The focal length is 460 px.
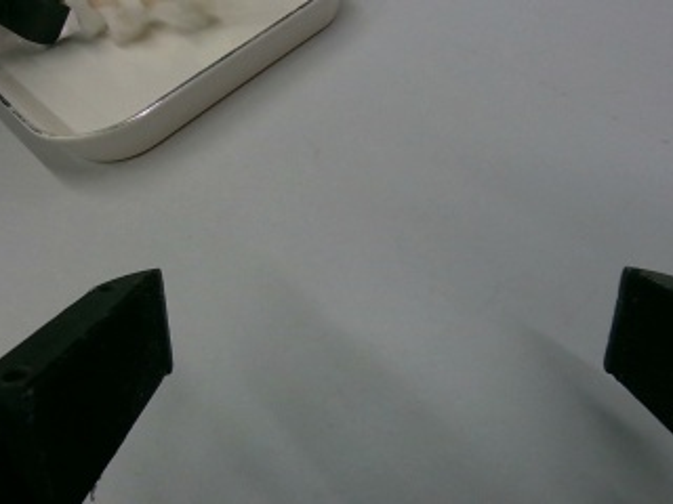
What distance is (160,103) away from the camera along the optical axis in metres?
0.16

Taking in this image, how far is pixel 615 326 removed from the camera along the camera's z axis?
0.09m

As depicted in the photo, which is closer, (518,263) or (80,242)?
(518,263)

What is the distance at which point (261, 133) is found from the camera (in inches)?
6.66

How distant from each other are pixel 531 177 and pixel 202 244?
10.4 centimetres

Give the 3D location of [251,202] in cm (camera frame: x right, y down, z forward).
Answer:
(-2.8, -1.6, 15.1)

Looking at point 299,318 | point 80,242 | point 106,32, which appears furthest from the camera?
point 106,32

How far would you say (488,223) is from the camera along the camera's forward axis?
13.4 centimetres

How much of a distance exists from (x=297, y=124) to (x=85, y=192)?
8.0 cm

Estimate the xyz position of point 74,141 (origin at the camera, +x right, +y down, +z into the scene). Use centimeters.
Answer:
(-8.8, -3.7, 15.4)

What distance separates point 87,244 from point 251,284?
0.06 m

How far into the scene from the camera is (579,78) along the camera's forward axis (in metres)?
0.16

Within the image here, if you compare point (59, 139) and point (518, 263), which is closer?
point (518, 263)

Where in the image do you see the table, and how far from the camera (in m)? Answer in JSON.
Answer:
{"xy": [488, 135], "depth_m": 0.153}

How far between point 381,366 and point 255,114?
4.36 inches

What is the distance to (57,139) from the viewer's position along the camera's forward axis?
154mm

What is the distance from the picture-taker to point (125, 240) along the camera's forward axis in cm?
14.8

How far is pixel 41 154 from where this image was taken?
0.18 m
